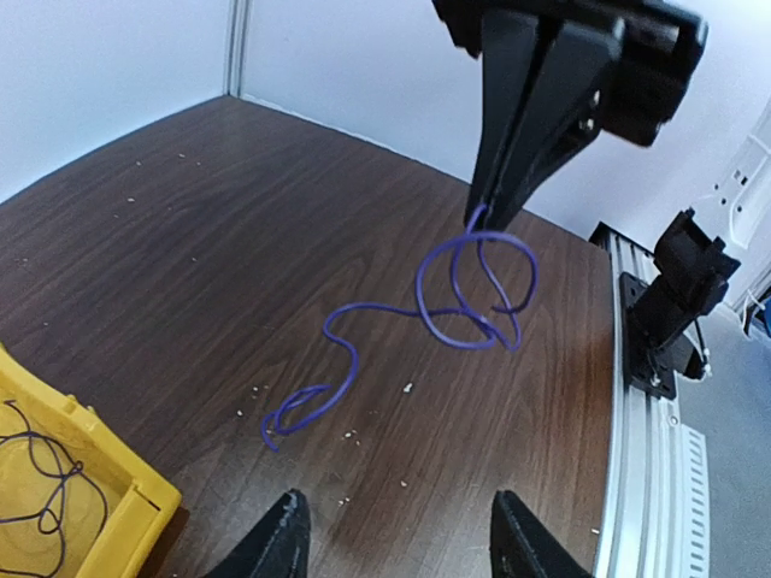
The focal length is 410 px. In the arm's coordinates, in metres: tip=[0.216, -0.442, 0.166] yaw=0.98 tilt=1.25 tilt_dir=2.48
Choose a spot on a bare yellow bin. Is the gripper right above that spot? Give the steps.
Bare yellow bin: at (142, 500)
Spot straight below the gripper: below the picture
Offset right in the picture ~ -0.110 m
Offset up in the picture ~ 0.017 m
Picture right, in the arm's axes = (cos(yaw), sin(yaw)) = (cos(0.98), sin(0.98)) = (0.557, 0.830)
Picture up, in the arm's axes = (-sin(yaw), cos(yaw)) = (-0.830, 0.557)
Move = offset right * picture right + offset up * picture up = -0.110 * (0.557, 0.830) + 0.017 * (-0.830, 0.557) = (-0.075, -0.082) m
New position = tip + move = (0.216, -0.442) + (-0.075, -0.082) = (0.141, -0.524) m
Length of the move = sqrt((-0.075)**2 + (-0.082)**2) = 0.111 m
Lined up (within 0.02 m)? 0.111 >= 0.02, so no
